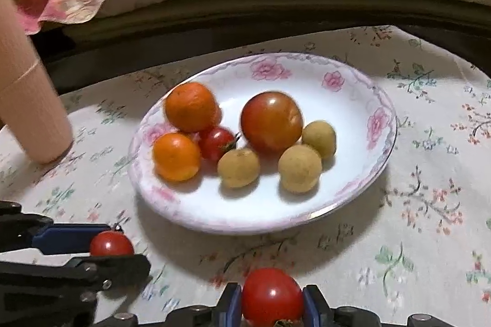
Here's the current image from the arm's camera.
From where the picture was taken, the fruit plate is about 26.1 centimetres away.
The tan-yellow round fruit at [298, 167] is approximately 2.7 centimetres in width.
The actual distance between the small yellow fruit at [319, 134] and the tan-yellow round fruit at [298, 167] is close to 2.9 centimetres.
